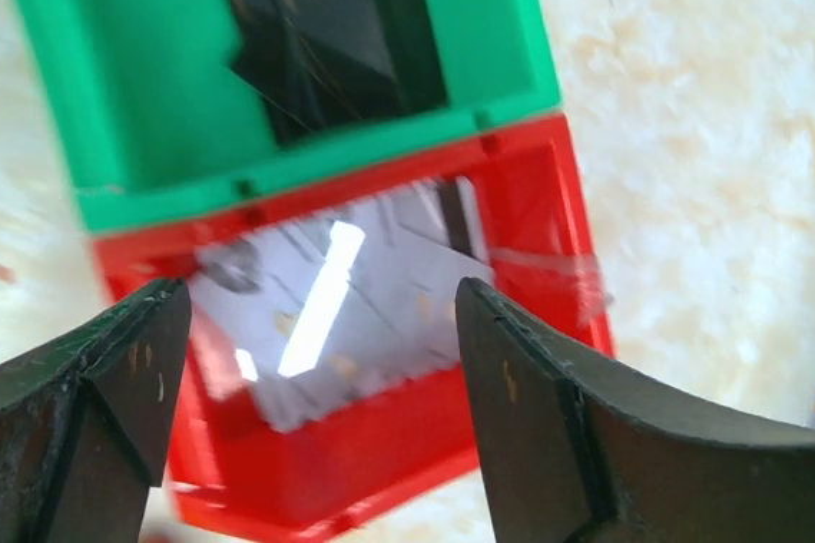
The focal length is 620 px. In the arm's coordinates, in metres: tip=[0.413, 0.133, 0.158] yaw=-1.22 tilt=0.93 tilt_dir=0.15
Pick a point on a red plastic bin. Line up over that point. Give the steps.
Red plastic bin: pixel (358, 479)
Where the gripper would land: (247, 259)
Offset right in the picture ≈ 0.037 m
Offset up in the picture ≈ -0.080 m
Picture right, in the arm's axes = (cos(yaw), sin(yaw)) = (cos(-1.22), sin(-1.22)) = (0.344, -0.939)
Picture up, in the arm's axes = (-sin(yaw), cos(yaw)) = (0.939, 0.344)
Move = offset right · picture right + offset up · picture up = 0.037 · (0.344, -0.939) + (-0.080) · (0.939, 0.344) = (-0.062, -0.062) m
Goal = tip + move = (0.413, 0.133) + (-0.062, -0.062) = (0.351, 0.071) m
Length of the move = √((-0.062)² + (-0.062)²) = 0.088 m
Lined up before the move (within 0.02 m)? 0.088 ≥ 0.02, so no
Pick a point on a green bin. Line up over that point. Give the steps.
Green bin: pixel (49, 70)
Where the gripper would land: (247, 259)
Offset right in the picture ≈ -0.075 m
Offset up in the picture ≈ 0.070 m
Picture right, in the arm's axes = (cos(yaw), sin(yaw)) = (cos(-1.22), sin(-1.22)) = (0.344, -0.939)
Picture up, in the arm's axes = (-sin(yaw), cos(yaw)) = (0.939, 0.344)
Move = offset right · picture right + offset up · picture up = -0.075 · (0.344, -0.939) + 0.070 · (0.939, 0.344) = (0.040, 0.095) m
Goal = tip + move = (0.413, 0.133) + (0.040, 0.095) = (0.453, 0.228) m
Length of the move = √(0.040² + 0.095²) = 0.103 m
Lined up before the move (within 0.02 m)? 0.103 ≥ 0.02, so no
